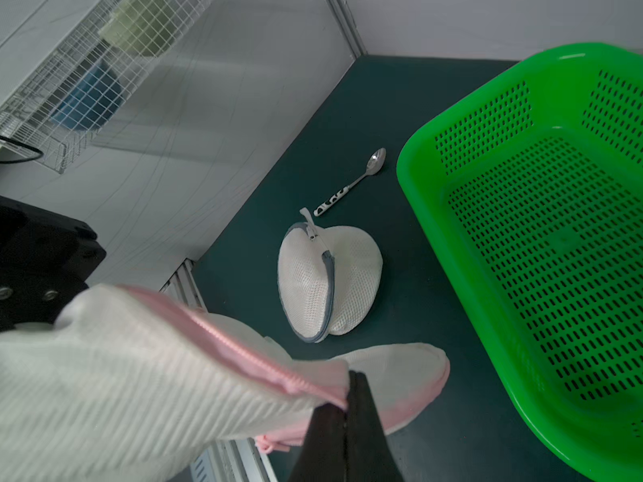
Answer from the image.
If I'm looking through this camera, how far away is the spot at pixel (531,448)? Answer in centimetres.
25.1 centimetres.
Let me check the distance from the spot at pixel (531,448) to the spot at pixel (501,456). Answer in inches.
1.1 inches.
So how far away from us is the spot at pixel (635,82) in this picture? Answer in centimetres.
25.3 centimetres.
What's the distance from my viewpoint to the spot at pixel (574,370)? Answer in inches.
10.0 inches.
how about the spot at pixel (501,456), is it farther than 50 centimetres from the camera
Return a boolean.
False
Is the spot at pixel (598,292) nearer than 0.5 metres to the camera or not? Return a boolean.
True
